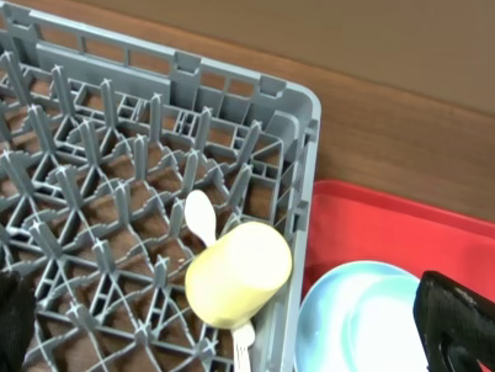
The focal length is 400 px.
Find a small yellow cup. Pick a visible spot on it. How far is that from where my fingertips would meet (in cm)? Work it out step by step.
Where the fingertips would meet: at (221, 293), depth: about 9.5 cm
Small yellow cup: at (239, 274), depth: about 30.4 cm
Ahead = object depth - fingertip depth = 30.4 - 9.5 = 20.9 cm
Right of the fingertips: about 1.2 cm
Down from the fingertips: about 5.9 cm
Total distance = sqrt(ahead^2 + right^2 + down^2) = sqrt(20.9^2 + 1.2^2 + 5.9^2) = 21.7 cm
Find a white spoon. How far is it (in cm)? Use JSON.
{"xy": [197, 214], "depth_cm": 40.7}
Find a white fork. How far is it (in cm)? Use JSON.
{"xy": [243, 345], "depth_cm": 35.9}
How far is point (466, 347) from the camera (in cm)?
7.7
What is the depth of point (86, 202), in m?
0.422
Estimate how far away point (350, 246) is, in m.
0.457
